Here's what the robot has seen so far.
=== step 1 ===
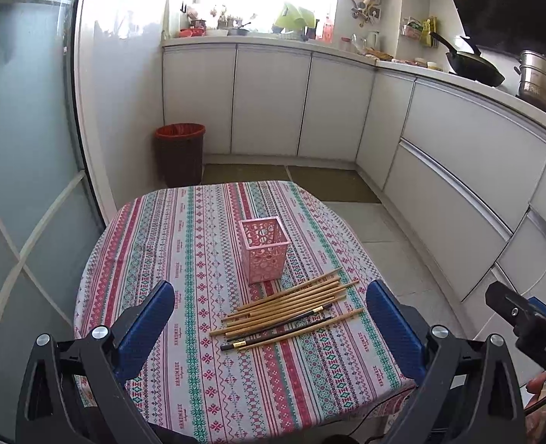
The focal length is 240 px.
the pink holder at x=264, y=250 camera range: 0.395 meters
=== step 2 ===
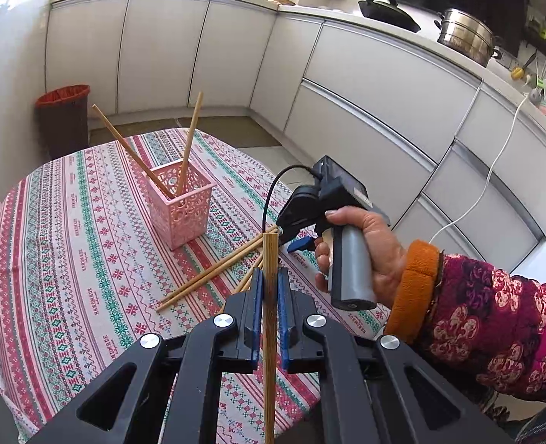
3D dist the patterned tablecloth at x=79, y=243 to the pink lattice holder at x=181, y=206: 0.190 meters
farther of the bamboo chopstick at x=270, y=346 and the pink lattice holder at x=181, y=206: the pink lattice holder
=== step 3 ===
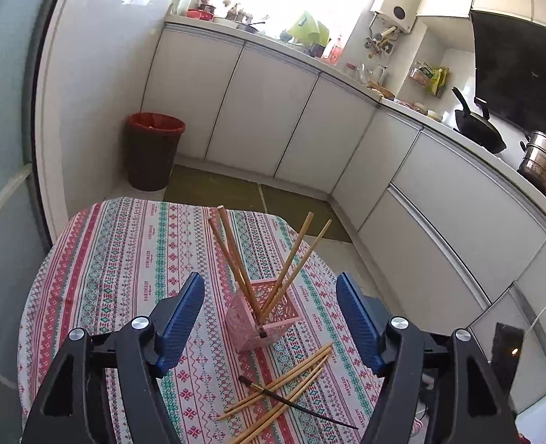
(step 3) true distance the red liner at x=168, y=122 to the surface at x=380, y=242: 1.131 meters
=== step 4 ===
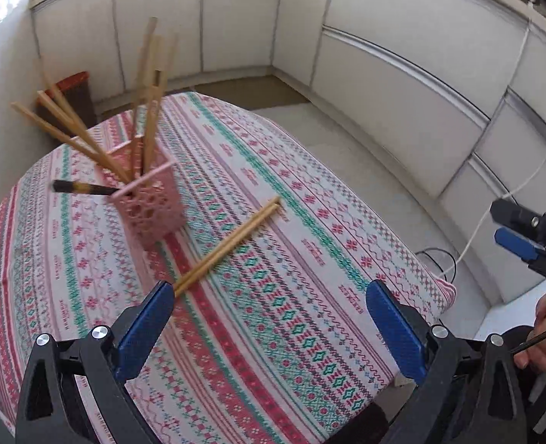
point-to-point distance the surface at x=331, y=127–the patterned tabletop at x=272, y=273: 0.850 meters
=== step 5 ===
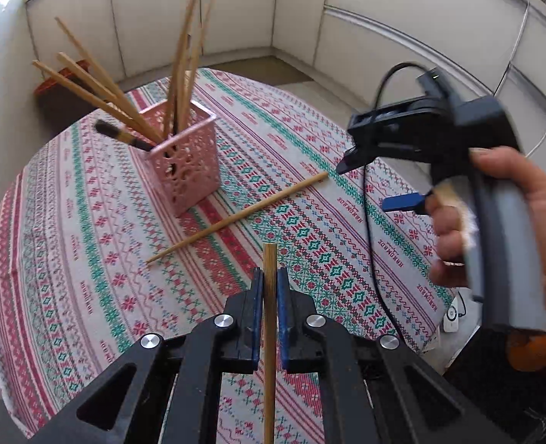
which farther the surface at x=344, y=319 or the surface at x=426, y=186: the surface at x=426, y=186
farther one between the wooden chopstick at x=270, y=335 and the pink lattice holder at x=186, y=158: the pink lattice holder
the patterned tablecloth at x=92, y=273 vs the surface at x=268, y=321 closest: the surface at x=268, y=321
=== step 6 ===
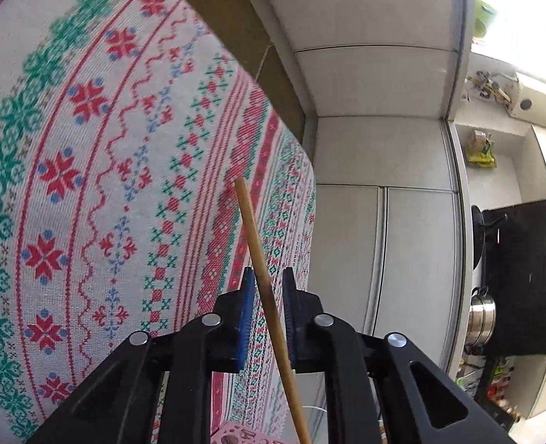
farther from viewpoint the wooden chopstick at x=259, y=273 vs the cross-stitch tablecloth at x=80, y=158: the wooden chopstick
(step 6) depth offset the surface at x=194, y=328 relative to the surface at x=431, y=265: -0.631 meters
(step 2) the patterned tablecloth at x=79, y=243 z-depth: 0.273 meters
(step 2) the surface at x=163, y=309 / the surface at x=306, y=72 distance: 1.078 meters
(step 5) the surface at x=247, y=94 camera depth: 0.401 meters
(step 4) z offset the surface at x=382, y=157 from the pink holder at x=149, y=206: 0.576 meters
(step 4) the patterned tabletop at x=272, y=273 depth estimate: 0.252 meters
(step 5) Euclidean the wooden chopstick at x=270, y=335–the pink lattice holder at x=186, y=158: 0.164 meters
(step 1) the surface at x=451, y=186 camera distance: 0.687 meters
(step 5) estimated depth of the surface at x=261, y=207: 0.261 meters
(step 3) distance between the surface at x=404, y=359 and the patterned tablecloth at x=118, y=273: 0.418 meters
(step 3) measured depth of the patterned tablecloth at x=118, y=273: 0.339 meters
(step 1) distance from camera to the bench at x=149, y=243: 0.484 meters
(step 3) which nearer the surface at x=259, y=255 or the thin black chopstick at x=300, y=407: the thin black chopstick at x=300, y=407
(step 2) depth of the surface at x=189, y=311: 0.270 meters
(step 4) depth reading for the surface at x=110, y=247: 0.244 meters
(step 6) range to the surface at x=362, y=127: 0.980 meters
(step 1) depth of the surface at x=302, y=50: 0.997 meters
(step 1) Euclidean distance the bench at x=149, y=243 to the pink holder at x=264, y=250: 0.280 meters
